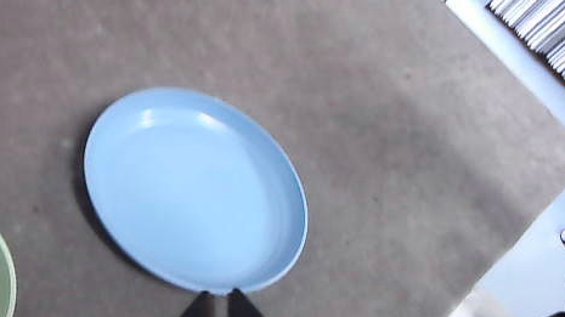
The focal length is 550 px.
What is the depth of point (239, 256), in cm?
45.2
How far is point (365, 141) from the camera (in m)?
0.641
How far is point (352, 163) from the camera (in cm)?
60.7
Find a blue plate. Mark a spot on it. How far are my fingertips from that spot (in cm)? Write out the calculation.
Where the fingertips would meet: pixel (226, 306), depth: about 12.3 cm
Blue plate: pixel (195, 191), depth: about 47.4 cm
Ahead = object depth - fingertip depth = 47.4 - 12.3 = 35.1 cm
Right of the fingertips: about -2.4 cm
Down from the fingertips: about -1.5 cm
Straight-line distance = sqrt(ahead^2 + right^2 + down^2) = sqrt(35.1^2 + (-2.4)^2 + (-1.5)^2) = 35.2 cm
